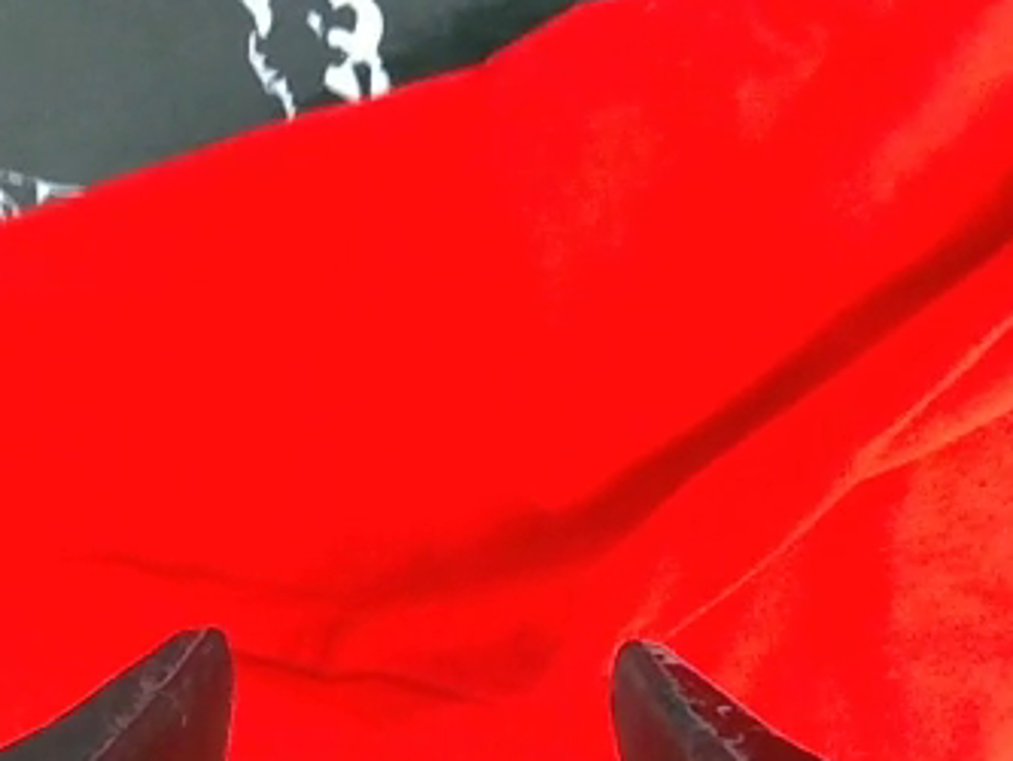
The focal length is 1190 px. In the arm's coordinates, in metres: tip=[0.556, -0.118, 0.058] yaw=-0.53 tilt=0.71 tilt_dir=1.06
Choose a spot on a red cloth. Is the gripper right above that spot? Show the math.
Red cloth: pixel (895, 327)
Going straight down, the gripper lands at: (427, 611)
Offset right in the picture ≈ 0.066 m
Offset up in the picture ≈ 0.043 m
Picture right, in the arm's axes = (cos(yaw), sin(yaw)) = (cos(-0.53), sin(-0.53)) = (0.863, -0.506)
Picture up, in the arm's axes = (-sin(yaw), cos(yaw)) = (0.506, 0.863)
Move = offset right · picture right + offset up · picture up = 0.066 · (0.863, -0.506) + 0.043 · (0.506, 0.863) = (0.079, 0.004) m
Goal = tip + move = (0.556, -0.118) + (0.079, 0.004) = (0.635, -0.114) m
Distance to move = √(0.079² + 0.004²) = 0.079 m
Lined up (within 0.02 m)? 0.079 ≥ 0.02, so no
